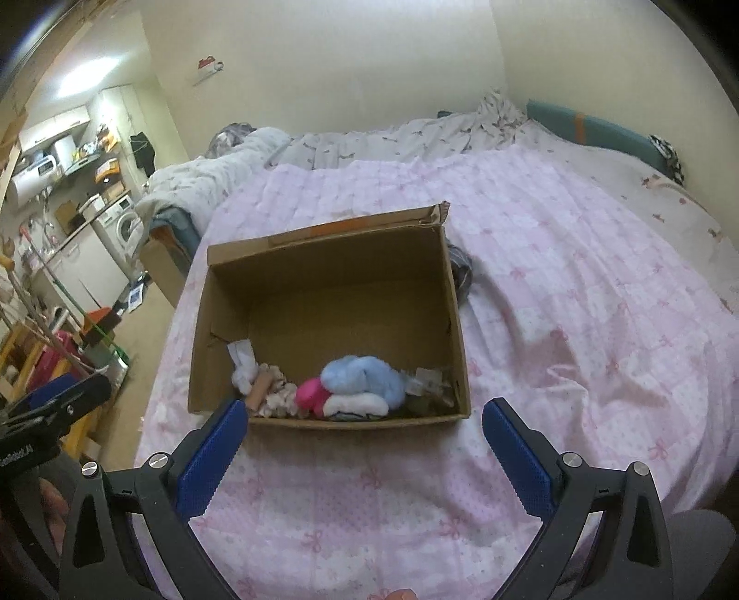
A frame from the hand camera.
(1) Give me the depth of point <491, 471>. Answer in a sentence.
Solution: Its depth is about 21.2 centimeters.
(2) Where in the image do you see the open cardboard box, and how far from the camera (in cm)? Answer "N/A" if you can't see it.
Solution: <324, 295>, 37.1 centimeters
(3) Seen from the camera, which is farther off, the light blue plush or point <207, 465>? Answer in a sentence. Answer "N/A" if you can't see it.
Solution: The light blue plush is deeper.
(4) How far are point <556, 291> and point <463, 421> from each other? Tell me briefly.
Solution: ~22.6 centimeters
